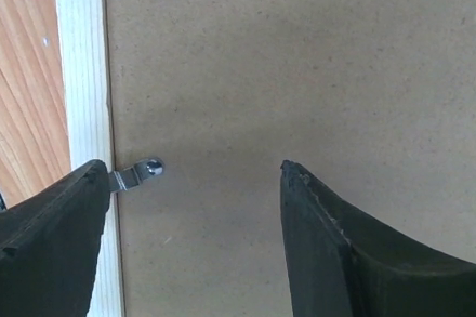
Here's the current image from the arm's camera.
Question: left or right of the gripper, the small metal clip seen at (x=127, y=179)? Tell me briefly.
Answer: For the small metal clip seen at (x=127, y=179), it's left.

